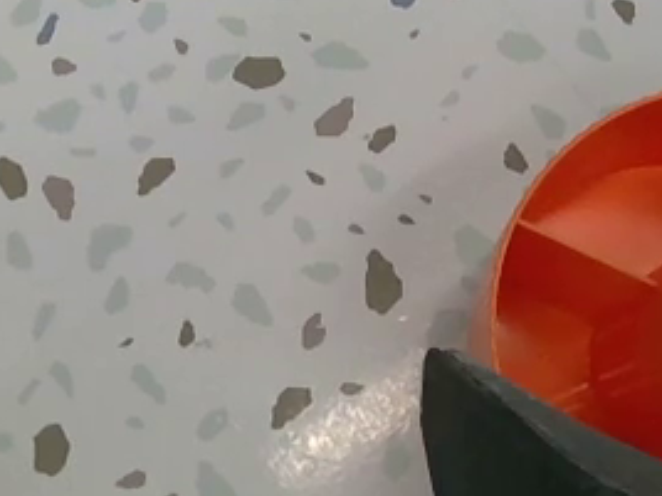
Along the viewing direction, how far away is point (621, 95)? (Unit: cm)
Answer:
40.2
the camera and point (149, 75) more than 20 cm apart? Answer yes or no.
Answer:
yes
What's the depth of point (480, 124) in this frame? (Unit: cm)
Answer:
39.7
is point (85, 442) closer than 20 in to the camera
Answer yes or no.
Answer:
yes
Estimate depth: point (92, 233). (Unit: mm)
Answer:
379
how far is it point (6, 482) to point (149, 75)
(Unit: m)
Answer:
0.174
